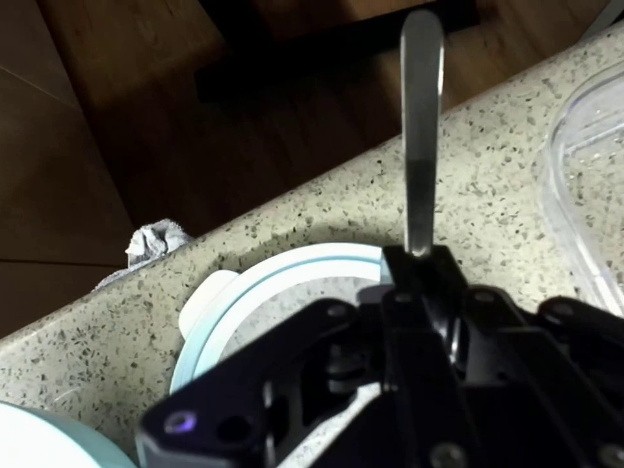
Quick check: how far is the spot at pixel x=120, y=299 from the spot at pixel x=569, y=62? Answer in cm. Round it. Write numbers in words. twenty-nine centimetres
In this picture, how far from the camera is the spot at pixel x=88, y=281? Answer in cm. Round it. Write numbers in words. eighty-three centimetres
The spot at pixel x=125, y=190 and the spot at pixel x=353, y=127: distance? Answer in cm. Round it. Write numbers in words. fifty-six centimetres
